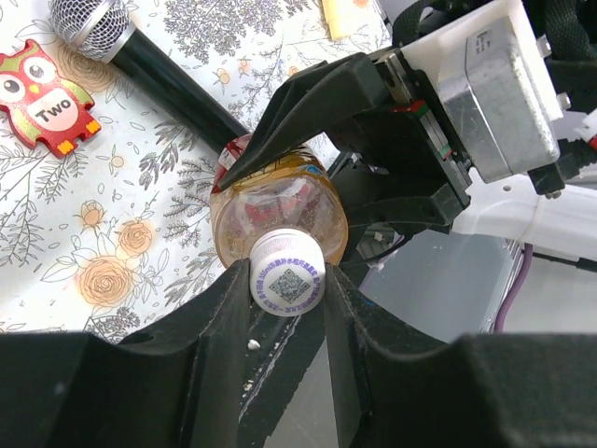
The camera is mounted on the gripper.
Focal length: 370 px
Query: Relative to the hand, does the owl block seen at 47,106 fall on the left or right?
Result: left
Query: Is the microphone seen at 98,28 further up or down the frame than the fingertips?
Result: up
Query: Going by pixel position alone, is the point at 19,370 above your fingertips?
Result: no
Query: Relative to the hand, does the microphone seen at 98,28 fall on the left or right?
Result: left
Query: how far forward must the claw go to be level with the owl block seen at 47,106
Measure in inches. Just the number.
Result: 5.6
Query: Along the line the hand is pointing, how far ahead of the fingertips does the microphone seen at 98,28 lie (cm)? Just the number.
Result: 17.6
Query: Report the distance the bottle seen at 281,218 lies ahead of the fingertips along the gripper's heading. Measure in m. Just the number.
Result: 0.025
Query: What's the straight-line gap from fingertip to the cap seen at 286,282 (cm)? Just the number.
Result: 1.4
